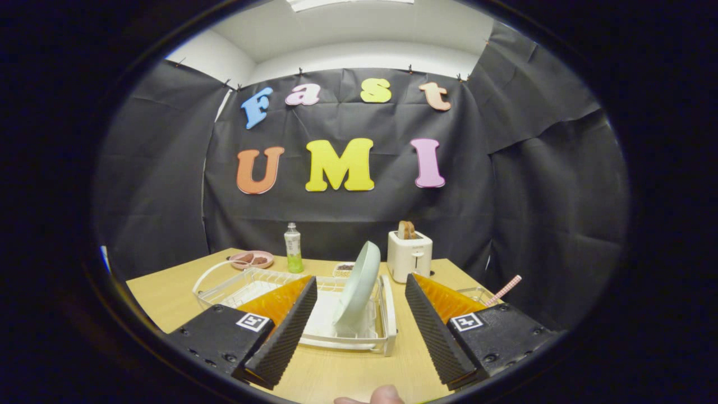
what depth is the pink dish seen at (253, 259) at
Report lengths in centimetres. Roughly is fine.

~65 cm

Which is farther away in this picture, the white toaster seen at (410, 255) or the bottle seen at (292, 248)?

the bottle

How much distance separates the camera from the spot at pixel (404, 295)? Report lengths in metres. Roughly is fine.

~0.45 m

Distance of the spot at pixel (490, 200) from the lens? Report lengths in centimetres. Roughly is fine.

~87 cm

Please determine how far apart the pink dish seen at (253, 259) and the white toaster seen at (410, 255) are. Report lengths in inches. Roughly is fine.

~25 in

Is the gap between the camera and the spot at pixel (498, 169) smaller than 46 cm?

no

